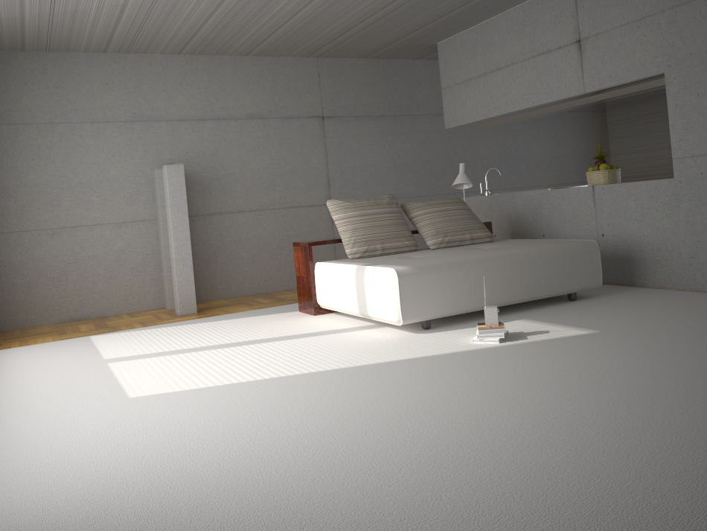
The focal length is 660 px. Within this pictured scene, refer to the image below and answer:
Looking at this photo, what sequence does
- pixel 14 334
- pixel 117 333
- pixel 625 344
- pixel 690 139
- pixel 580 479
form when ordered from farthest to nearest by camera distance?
pixel 14 334 > pixel 117 333 > pixel 690 139 > pixel 625 344 > pixel 580 479

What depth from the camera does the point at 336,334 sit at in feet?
17.8

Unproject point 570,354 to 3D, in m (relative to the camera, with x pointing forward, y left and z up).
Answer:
(4.08, -1.32, -0.54)

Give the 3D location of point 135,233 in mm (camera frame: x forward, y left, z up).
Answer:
(7983, 2655, 390)

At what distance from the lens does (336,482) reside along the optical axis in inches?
99.4

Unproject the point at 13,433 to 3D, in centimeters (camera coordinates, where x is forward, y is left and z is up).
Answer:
(353, 178, -87)

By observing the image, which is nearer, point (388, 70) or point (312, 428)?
point (312, 428)

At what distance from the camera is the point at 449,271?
523 centimetres

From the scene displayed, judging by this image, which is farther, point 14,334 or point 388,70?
point 388,70

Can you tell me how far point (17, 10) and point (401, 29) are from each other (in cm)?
423

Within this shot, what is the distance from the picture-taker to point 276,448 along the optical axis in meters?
2.93

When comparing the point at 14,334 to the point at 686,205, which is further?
the point at 14,334

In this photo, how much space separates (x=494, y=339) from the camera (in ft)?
14.9

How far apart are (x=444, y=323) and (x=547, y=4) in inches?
151

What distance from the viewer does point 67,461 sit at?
3.02 metres

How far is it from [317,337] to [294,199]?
3.86 meters

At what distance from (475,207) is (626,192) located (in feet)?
7.87

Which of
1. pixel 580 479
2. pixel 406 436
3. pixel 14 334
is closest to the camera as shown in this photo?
pixel 580 479

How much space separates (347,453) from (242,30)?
19.1ft

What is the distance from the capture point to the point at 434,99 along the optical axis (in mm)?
9827

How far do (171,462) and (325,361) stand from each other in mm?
1722

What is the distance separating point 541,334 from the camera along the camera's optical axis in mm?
4719

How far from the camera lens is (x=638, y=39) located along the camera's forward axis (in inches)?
235
